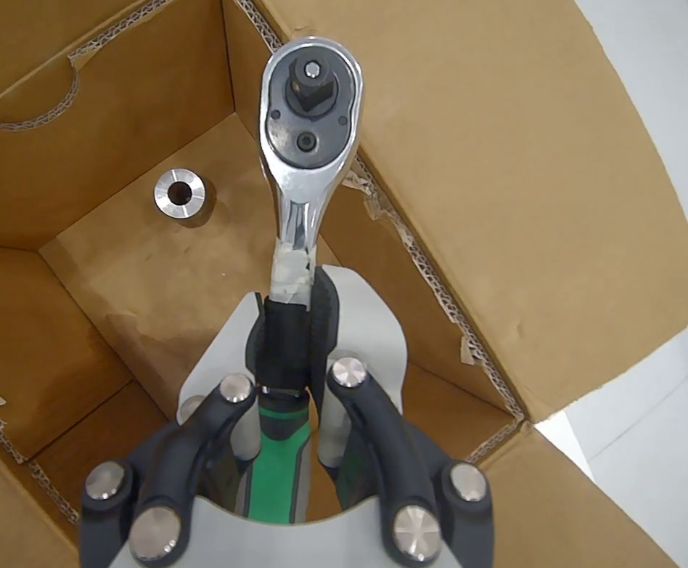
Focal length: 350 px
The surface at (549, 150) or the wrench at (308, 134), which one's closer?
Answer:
wrench at (308, 134)
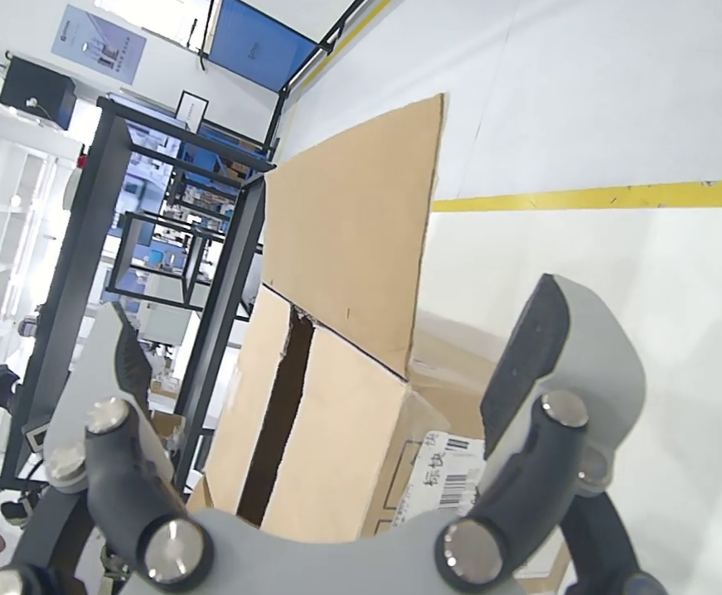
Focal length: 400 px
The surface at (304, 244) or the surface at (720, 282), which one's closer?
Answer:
surface at (720, 282)
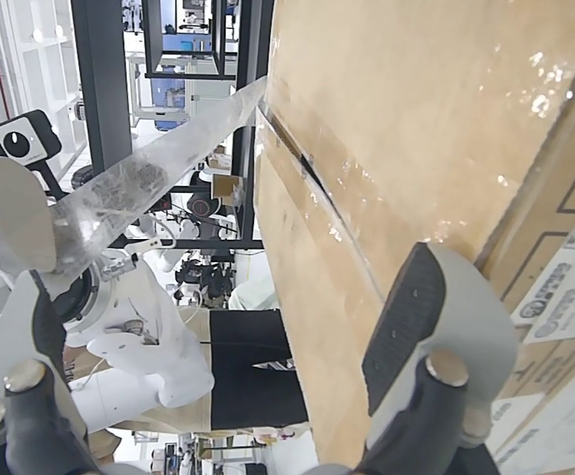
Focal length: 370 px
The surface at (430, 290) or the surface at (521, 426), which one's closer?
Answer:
surface at (430, 290)
